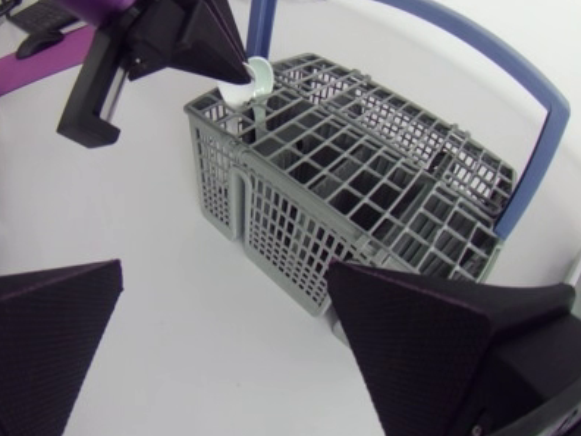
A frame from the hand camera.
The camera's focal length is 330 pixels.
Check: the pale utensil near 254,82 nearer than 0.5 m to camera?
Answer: yep
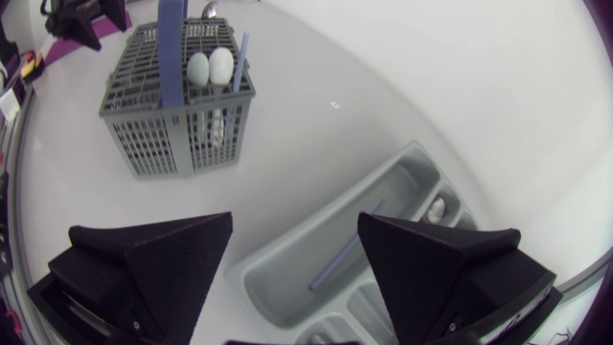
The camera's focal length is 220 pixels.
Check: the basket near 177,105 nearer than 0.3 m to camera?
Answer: yep
